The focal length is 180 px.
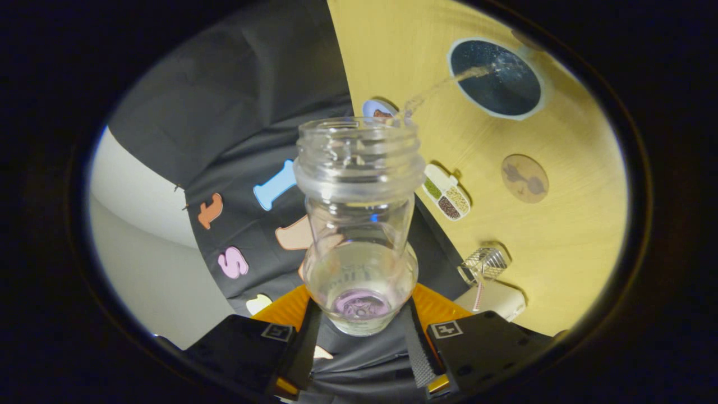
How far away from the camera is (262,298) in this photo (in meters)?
0.756

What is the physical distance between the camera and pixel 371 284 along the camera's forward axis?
0.092 metres

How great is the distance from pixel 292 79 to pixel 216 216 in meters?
1.008

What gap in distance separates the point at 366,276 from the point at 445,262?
0.738 m

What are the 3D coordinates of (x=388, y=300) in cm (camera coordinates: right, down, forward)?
(1.4, 6.0, 9.4)

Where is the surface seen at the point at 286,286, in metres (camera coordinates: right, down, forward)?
(-0.371, 0.424, 0.754)

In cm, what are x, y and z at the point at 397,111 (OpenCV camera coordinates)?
(7.9, -26.2, 37.1)

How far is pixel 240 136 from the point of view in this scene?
0.853 metres

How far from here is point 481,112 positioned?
18.1 cm

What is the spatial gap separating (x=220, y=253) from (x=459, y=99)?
4.196ft

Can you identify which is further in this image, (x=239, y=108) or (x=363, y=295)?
(x=239, y=108)

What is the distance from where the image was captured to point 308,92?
0.806 metres

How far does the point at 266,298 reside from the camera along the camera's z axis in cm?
75.5

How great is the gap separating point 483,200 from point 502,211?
0.053 metres

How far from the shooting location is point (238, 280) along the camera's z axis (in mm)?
785

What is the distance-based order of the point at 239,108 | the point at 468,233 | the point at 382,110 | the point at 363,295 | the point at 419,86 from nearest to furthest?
the point at 363,295 < the point at 419,86 < the point at 382,110 < the point at 468,233 < the point at 239,108

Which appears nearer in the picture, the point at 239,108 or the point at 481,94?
the point at 481,94

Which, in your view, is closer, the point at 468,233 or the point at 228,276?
the point at 468,233

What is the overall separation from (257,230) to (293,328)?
90.1 centimetres

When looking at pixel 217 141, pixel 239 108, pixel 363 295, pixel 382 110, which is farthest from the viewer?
pixel 217 141

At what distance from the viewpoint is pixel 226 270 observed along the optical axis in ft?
2.628

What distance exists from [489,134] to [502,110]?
14.0 centimetres

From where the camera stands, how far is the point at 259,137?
90.6 cm
